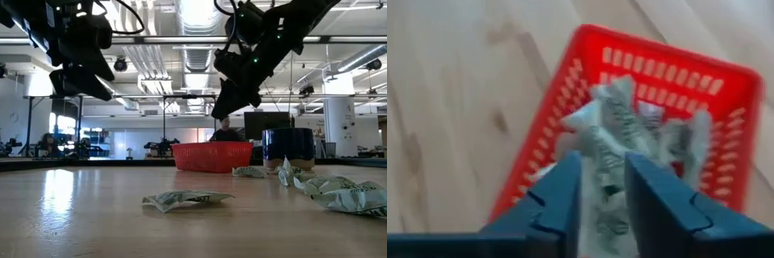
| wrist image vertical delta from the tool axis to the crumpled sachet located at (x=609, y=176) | Down 41 millimeters. |
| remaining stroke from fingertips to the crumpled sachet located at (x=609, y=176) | 62 millimeters. |
